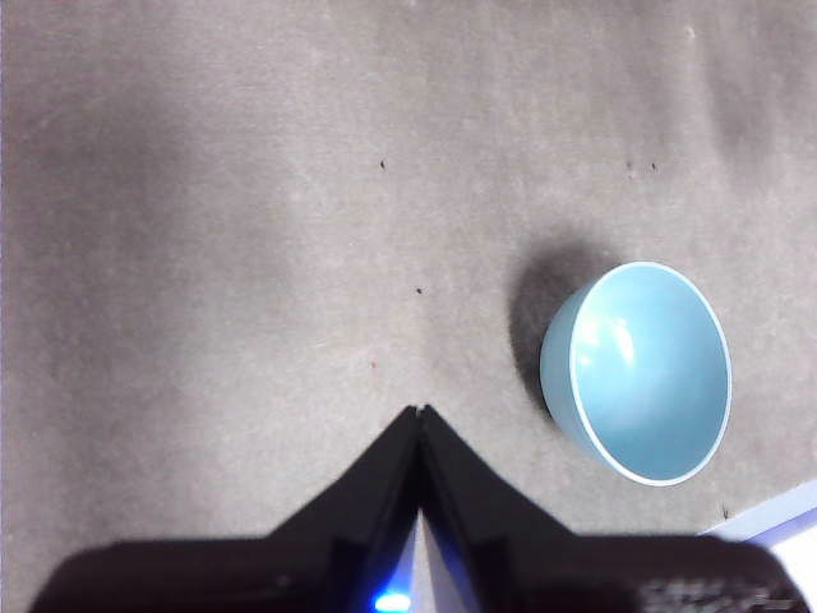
the bowl at pixel (633, 367) left/right from fingers - 14 centimetres right
fingertip approach distance the bowl at pixel (633, 367) - 24 centimetres
